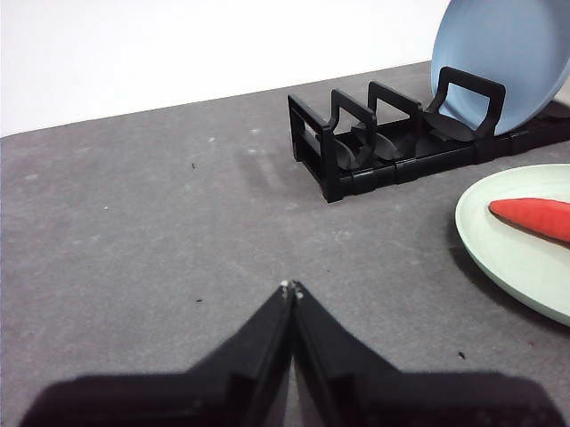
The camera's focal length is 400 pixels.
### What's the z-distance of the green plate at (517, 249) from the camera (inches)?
About 12.1 in.

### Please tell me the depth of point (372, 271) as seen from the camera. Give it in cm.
About 30.8 cm.

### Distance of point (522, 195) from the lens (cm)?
About 35.5 cm.

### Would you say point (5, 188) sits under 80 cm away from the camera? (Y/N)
Y.

